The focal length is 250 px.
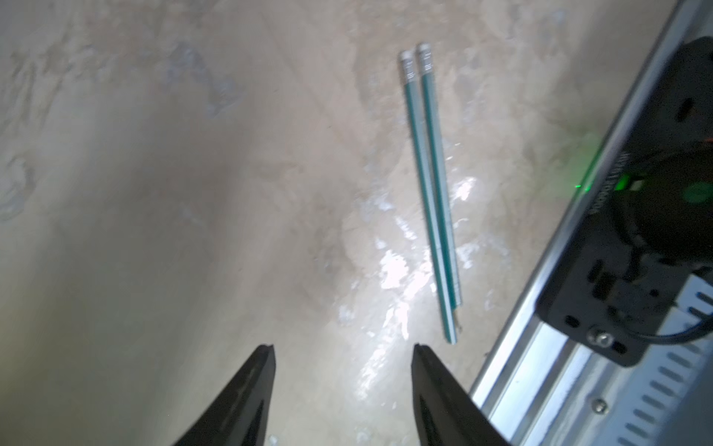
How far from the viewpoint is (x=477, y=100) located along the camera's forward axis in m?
0.17

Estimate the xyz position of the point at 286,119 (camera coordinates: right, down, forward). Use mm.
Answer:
(-41, -61, 166)

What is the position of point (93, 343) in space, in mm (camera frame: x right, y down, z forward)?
(-181, 83, 177)

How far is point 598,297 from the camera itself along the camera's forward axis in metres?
0.16

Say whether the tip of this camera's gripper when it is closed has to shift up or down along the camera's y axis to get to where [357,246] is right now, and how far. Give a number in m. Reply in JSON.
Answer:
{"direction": "up", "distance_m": 0.032}

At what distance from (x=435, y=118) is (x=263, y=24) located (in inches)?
4.96

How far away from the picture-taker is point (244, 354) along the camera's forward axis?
0.581 feet

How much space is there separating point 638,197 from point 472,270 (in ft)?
0.33

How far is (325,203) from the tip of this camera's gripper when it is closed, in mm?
97

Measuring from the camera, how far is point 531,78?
164 mm

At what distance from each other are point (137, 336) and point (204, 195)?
10.6 cm

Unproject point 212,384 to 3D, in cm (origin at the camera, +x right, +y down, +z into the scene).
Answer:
(-9.7, 11.2, 17.9)

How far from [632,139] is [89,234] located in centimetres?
36.9

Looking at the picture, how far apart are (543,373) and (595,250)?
0.287ft

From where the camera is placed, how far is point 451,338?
175 mm

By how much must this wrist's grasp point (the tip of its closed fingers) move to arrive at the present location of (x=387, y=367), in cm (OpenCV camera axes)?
(2.8, 4.9, 8.2)

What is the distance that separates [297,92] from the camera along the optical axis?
0.542ft

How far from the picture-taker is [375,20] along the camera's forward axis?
0.532ft

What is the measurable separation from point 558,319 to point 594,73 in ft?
0.50

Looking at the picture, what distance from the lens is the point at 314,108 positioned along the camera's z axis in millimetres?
166

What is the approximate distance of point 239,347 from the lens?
177 millimetres

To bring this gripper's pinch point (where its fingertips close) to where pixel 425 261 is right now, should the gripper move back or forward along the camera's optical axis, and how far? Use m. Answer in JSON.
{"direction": "forward", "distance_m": 0.077}
